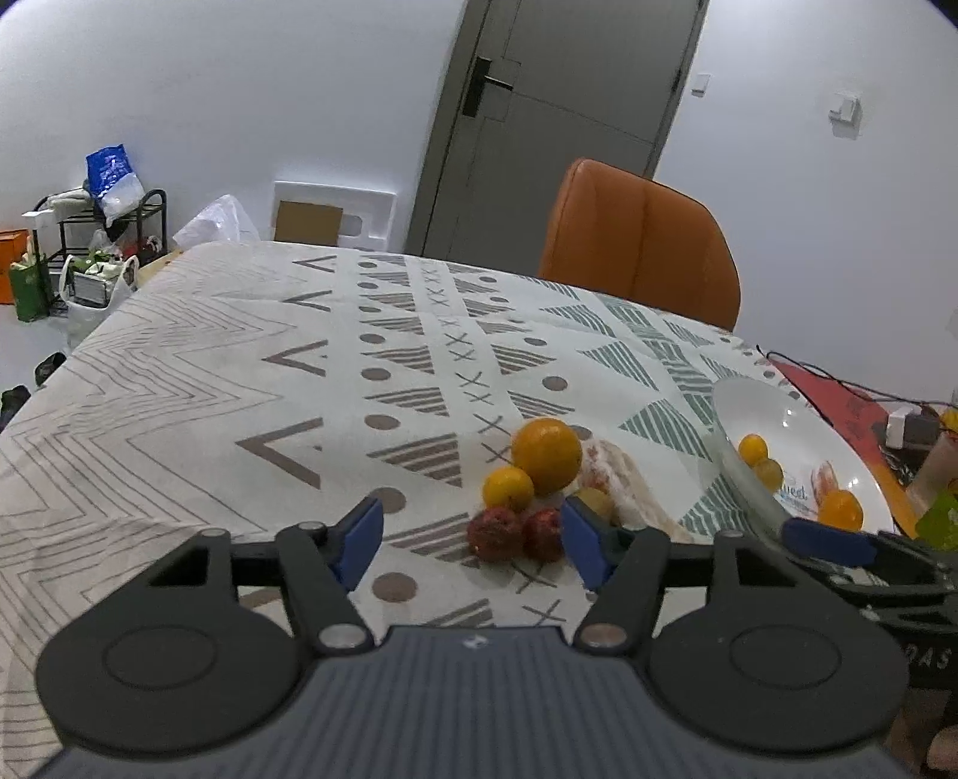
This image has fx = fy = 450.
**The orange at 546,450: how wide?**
Somewhere near 3.2 cm.

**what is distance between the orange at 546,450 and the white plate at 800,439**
Looks like 29.5 cm.

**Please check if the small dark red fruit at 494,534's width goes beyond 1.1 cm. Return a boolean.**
True

